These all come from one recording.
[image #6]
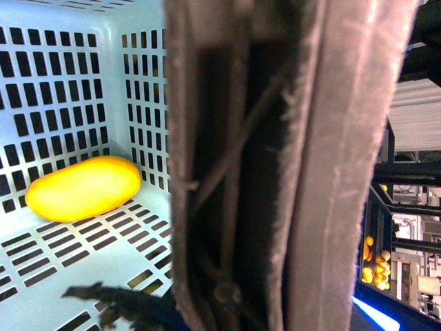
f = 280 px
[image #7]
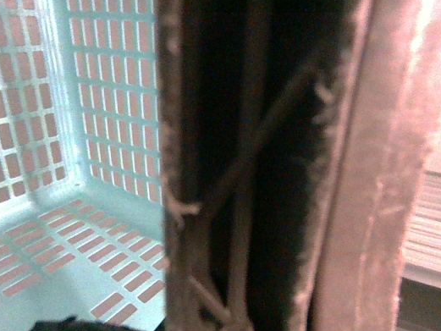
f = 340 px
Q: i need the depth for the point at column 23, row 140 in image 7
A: 0.292 m
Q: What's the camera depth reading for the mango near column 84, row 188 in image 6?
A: 0.276 m
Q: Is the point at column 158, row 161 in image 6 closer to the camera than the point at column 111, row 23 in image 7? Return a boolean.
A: false
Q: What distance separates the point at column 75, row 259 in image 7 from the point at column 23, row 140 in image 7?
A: 0.113 m
